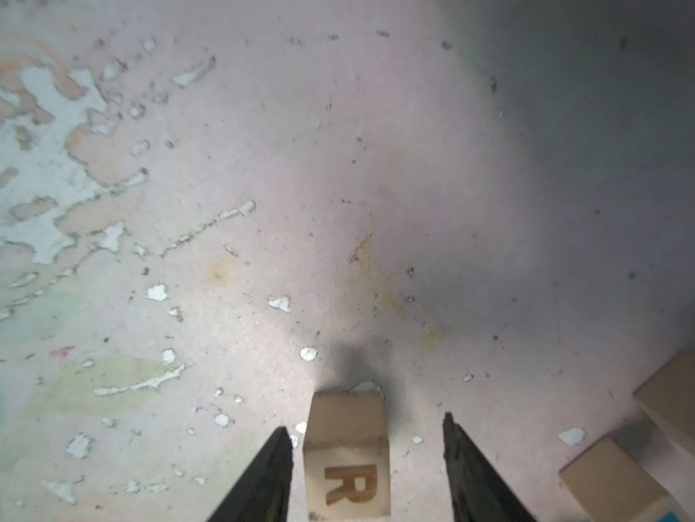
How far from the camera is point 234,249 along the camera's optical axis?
0.383 feet

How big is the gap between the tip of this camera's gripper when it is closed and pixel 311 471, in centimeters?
2.2

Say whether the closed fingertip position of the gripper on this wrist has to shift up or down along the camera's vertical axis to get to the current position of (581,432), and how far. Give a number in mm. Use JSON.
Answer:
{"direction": "down", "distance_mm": 22}

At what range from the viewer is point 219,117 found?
0.358 feet

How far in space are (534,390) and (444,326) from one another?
0.173 ft

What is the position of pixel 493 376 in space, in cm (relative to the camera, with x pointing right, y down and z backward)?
(6.5, 4.8, -12.6)

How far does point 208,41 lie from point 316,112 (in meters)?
0.042

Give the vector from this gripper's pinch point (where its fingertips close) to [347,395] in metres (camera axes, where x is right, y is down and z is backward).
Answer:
(-0.005, 0.001, -0.031)

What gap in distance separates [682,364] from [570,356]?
50 millimetres

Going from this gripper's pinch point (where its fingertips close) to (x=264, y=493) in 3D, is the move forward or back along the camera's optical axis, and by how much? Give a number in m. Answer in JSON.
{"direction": "back", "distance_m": 0.023}

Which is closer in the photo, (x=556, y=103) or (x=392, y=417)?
(x=556, y=103)

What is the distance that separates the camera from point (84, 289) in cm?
11.9

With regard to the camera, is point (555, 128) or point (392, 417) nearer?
point (555, 128)

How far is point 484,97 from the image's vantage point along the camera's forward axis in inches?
4.24

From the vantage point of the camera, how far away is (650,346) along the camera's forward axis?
124 millimetres

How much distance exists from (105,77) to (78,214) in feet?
0.153

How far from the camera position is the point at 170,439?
0.131 m

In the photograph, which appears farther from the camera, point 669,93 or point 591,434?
point 591,434

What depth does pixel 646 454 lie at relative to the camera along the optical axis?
0.439ft

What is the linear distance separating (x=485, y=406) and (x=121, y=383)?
15.8 centimetres

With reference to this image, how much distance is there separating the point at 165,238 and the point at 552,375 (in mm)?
172

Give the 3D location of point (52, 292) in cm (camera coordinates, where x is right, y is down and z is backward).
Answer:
(-11.5, 1.2, -11.9)

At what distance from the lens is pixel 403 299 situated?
4.73 inches

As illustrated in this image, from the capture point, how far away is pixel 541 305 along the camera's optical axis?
12.1 centimetres

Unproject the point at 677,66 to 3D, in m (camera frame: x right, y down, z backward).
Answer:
(0.123, -0.068, -0.105)
